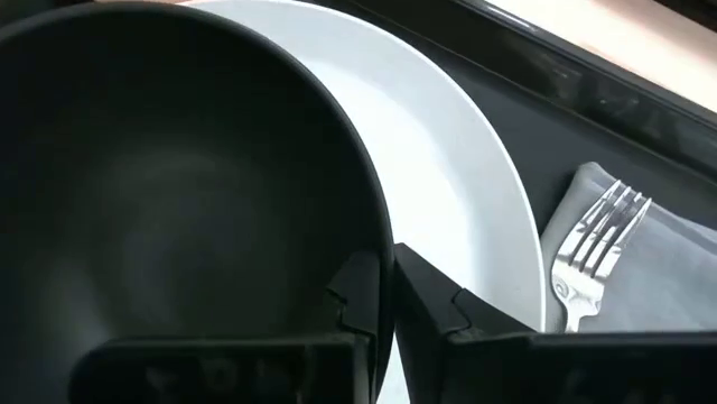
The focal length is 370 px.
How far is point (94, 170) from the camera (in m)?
0.134
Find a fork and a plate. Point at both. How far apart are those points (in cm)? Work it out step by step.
Fork: at (590, 250), depth ~ 18.5 cm
Plate: at (456, 200), depth ~ 17.9 cm
Offset across the image ~ 7.5 cm
Depth offset = 18.5 - 17.9 = 0.6 cm
Total distance = sqrt(offset across the image**2 + depth offset**2) = sqrt(7.5**2 + 0.6**2) = 7.5 cm
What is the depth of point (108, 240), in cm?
13.8
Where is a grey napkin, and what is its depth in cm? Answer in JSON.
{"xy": [661, 287], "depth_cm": 18.3}
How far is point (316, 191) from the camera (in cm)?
13.2
